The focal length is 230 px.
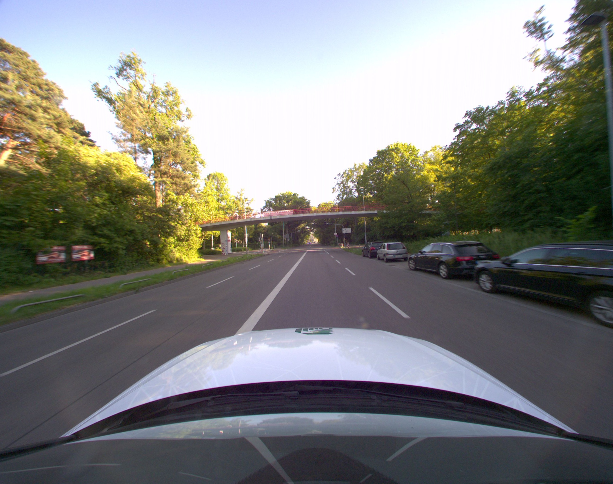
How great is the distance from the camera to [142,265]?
17384 mm

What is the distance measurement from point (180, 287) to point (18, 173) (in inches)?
517

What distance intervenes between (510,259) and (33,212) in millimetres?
20058

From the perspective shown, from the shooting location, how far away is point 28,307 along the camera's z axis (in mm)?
6191

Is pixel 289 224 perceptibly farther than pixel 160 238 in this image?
Yes

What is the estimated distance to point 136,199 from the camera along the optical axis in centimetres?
2005

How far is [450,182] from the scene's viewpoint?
22.2m

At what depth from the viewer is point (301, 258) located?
21.3 metres

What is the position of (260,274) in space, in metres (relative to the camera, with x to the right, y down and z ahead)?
(-2.51, 1.69, 11.45)

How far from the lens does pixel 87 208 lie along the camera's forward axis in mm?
13592

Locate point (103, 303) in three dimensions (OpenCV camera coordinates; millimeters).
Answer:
(-6937, 2063, 7681)

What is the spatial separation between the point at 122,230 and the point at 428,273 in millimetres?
17934

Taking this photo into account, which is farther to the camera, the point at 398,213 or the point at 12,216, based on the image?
the point at 398,213

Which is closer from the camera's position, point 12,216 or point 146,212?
point 12,216

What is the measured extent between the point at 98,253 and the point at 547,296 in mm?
21307

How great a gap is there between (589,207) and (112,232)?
2414cm

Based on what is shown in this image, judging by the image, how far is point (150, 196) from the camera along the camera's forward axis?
18.1 meters

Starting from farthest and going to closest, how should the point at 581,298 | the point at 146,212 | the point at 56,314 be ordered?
the point at 146,212
the point at 56,314
the point at 581,298

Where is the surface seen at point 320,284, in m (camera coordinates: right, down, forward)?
(0.34, 1.53, 8.16)

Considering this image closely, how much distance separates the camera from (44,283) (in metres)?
10.5

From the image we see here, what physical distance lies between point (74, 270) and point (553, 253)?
20166mm

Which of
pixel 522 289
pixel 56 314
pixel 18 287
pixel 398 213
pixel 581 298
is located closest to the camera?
pixel 581 298

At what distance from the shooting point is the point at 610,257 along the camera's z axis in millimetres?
4093
